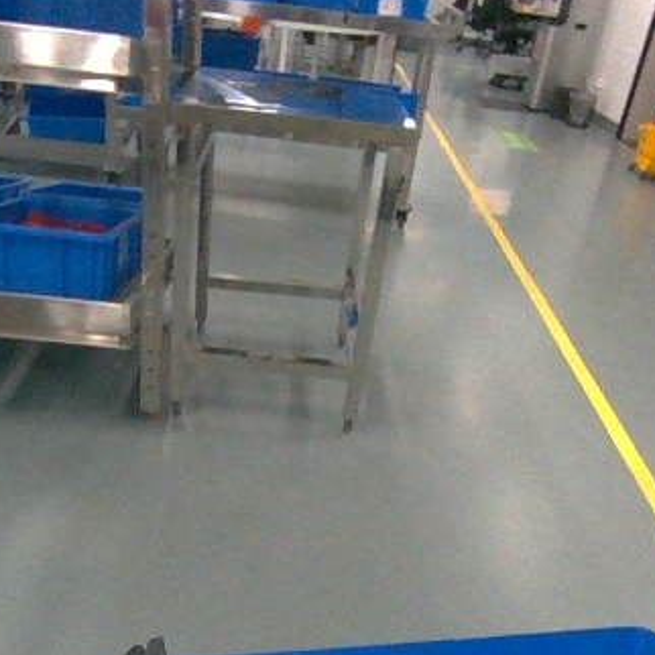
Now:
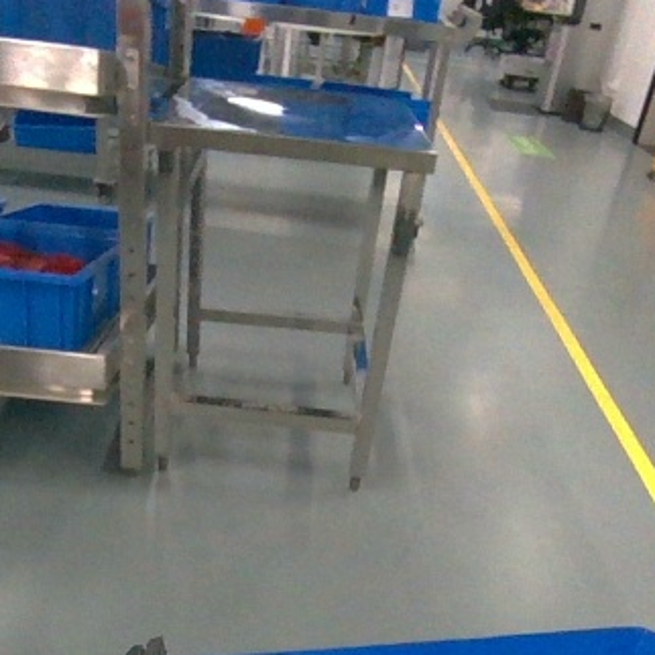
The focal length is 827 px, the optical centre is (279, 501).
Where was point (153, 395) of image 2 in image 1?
[169, 346]
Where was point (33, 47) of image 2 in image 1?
[69, 35]
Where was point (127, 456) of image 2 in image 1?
[146, 400]
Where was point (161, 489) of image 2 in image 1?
[176, 430]
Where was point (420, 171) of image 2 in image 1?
[402, 144]
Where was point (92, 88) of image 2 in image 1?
[123, 70]
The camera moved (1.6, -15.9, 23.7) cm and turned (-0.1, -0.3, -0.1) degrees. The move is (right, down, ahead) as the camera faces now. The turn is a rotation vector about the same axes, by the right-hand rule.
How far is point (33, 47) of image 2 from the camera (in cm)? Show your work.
Match in image 1: (69, 35)
Lens distortion: too large to triangulate
Depth by eye ≈ 132.8 cm
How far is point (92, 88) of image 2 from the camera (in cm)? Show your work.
Match in image 1: (123, 70)
Lens distortion: small
Without the rotation = (123, 70) rotated by (0.1, 0.3, 0.1) degrees = (128, 68)
Disparity in x = 128 - 92 = 36 px
Pixels from centre = 128 - 279 = -151 px
Depth = (focal length * move right - pixels from centre * move ahead) / disparity = (827 * 1.6 - (-151) * 23.7) / 36 = (1323.2 - (-3578.7)) / 36 = 4901.9 / 36 = 136.2 cm
